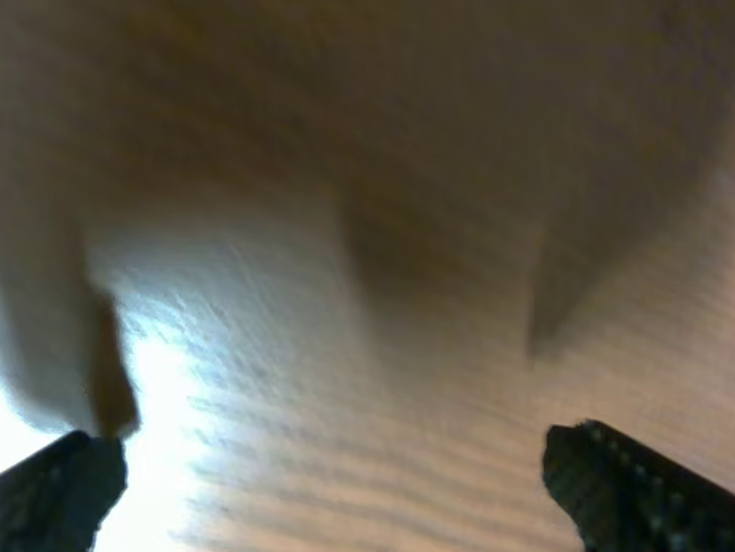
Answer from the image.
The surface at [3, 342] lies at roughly 8.4 cm from the camera.
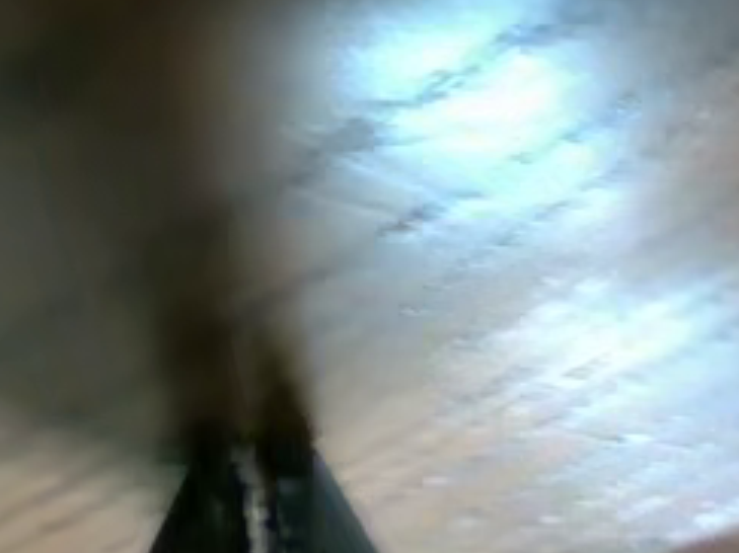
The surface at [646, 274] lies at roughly 8.3 cm from the camera.
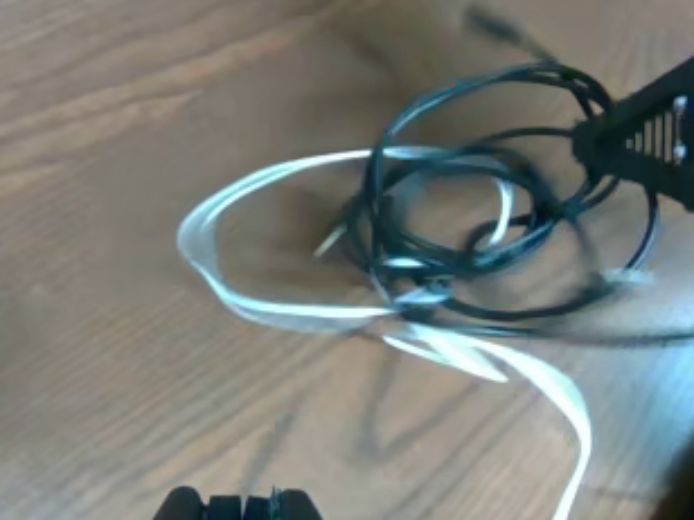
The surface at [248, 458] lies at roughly 36.6 cm from the camera.
